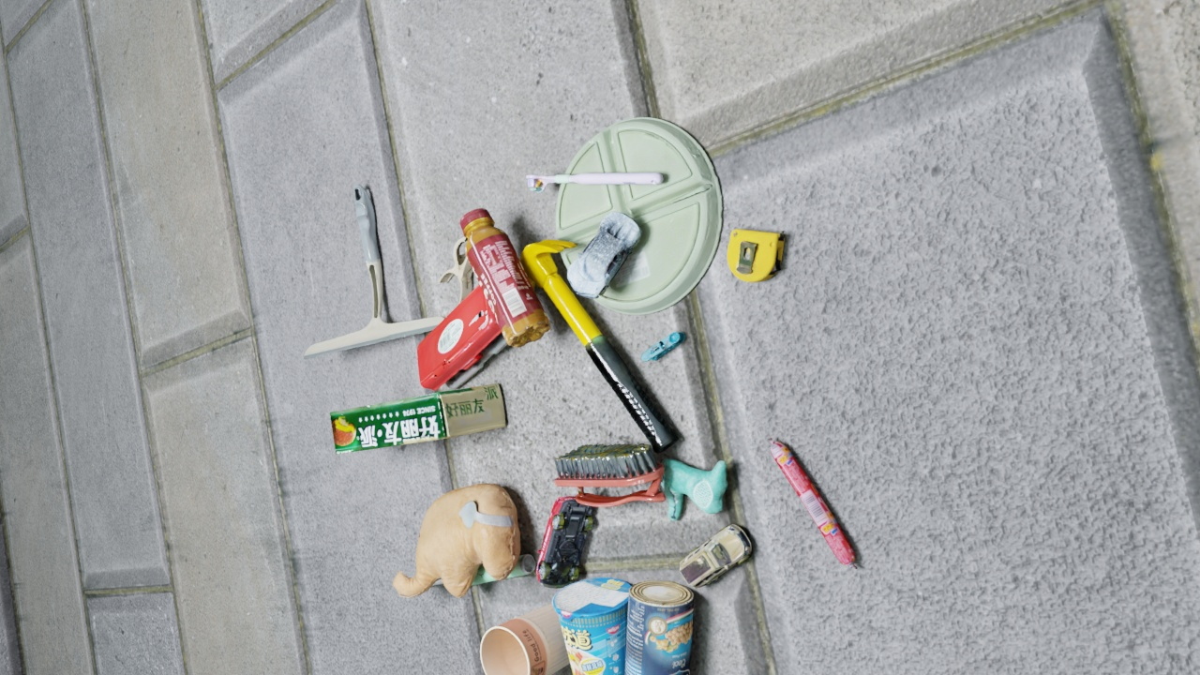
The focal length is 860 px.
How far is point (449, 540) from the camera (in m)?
1.122
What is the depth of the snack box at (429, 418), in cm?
118.0
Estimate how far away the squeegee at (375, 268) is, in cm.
128.0
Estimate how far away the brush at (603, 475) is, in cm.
100.1
